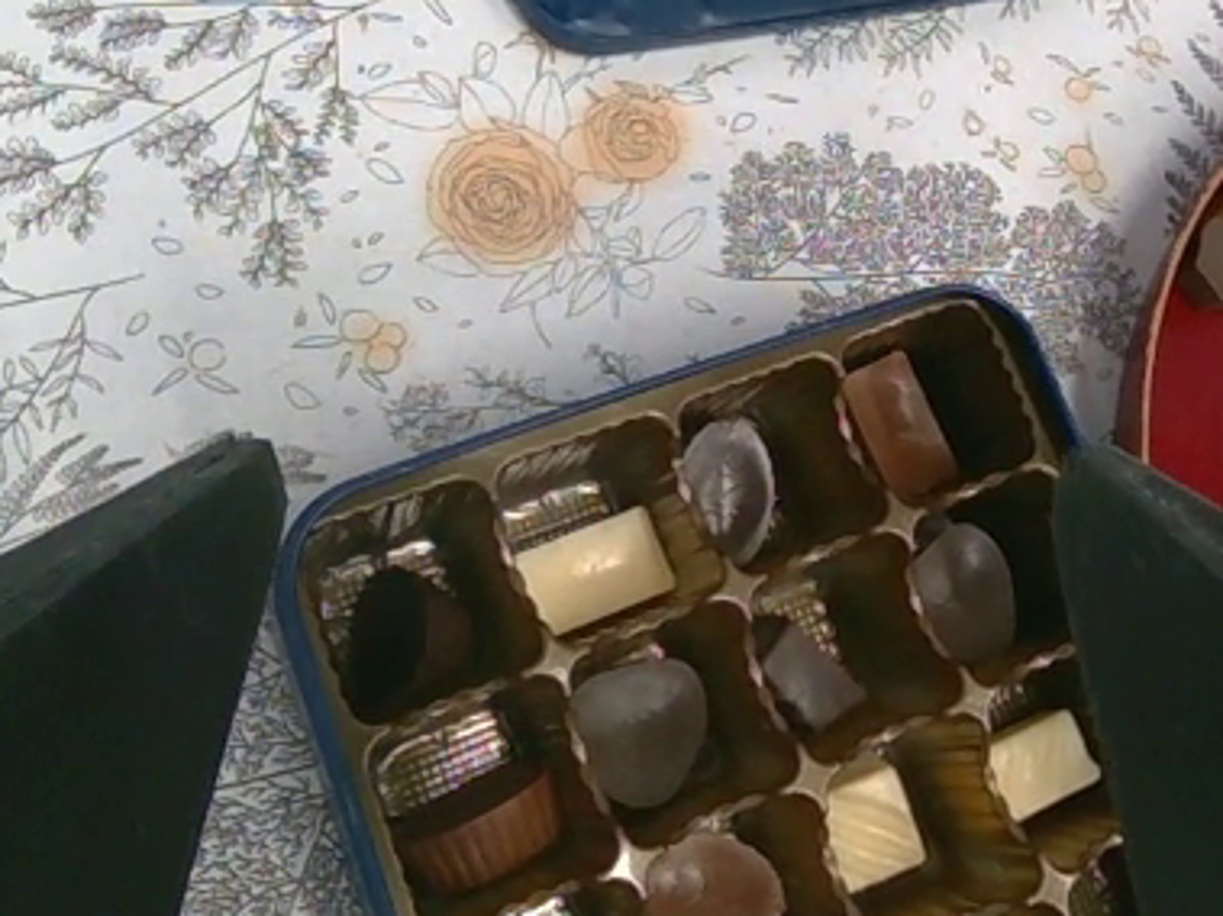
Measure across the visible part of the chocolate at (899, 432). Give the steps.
True span: about 3.4 cm
Edge pixels: (869, 366), (927, 493)
Span in the image = sqrt((927 - 869)^2 + (493 - 366)^2) = 140 px
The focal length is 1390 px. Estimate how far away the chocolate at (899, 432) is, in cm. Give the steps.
Distance = focal length * true span / span in the image = 1390 * 3.4 / 140 = 33.8 cm
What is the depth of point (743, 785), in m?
0.301
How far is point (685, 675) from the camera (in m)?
0.310
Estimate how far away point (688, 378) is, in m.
0.310
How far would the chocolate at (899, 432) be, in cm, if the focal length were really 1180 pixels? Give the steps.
Distance = focal length * true span / span in the image = 1180 * 3.4 / 140 = 28.7 cm
